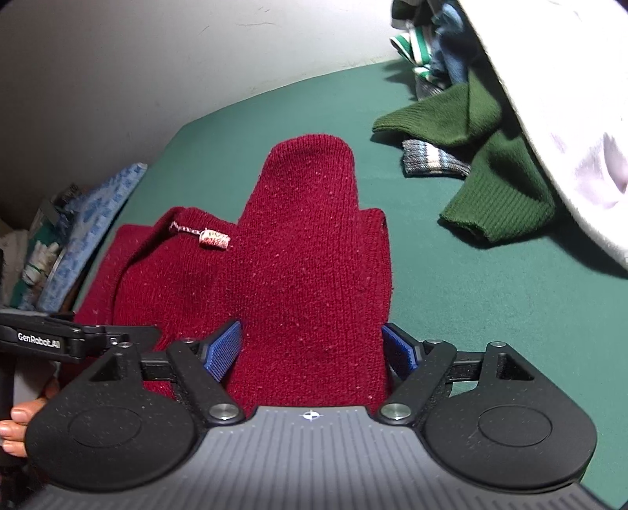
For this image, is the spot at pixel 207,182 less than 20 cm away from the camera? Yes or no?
no
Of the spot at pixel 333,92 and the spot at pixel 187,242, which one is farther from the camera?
The spot at pixel 333,92 is the more distant one.
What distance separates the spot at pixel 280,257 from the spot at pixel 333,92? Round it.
They're about 33 cm apart.
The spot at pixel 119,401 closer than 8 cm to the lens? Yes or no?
yes
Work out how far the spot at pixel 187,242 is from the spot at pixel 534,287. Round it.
I'd say 24 cm.
